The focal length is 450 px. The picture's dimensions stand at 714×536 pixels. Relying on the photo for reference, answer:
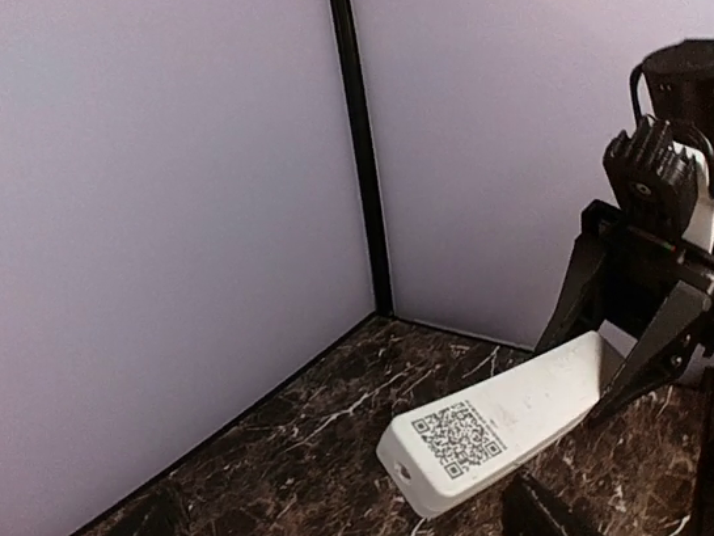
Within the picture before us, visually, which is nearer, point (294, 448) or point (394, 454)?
point (394, 454)

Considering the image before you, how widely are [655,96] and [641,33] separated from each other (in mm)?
483

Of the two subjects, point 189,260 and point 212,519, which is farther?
point 189,260

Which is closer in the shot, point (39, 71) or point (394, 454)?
point (394, 454)

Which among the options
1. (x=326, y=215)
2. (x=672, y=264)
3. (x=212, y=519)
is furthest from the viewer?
(x=326, y=215)

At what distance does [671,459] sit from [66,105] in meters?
0.962

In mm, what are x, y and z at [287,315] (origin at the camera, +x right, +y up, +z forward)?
(-132, -90, 847)

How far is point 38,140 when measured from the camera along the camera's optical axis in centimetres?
45.4

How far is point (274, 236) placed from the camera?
2.614ft

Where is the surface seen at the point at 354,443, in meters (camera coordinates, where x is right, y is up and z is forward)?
(-0.003, -0.271, 0.660)

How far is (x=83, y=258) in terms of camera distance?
0.529 meters

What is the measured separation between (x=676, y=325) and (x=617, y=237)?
0.058 meters

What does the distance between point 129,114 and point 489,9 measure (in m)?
0.599

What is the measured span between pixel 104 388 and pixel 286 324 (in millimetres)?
369

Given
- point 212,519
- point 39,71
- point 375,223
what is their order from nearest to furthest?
point 39,71, point 212,519, point 375,223

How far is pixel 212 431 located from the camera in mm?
734

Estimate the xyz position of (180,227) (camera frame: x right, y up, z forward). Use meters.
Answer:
(-0.269, 0.062, 0.646)

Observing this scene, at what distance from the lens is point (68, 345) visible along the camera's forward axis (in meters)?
0.524

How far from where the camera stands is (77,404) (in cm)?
53.7

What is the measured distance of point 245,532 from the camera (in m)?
0.519

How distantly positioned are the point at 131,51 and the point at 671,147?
639 mm

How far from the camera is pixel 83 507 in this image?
54.0 centimetres

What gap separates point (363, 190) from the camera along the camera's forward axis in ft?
3.196
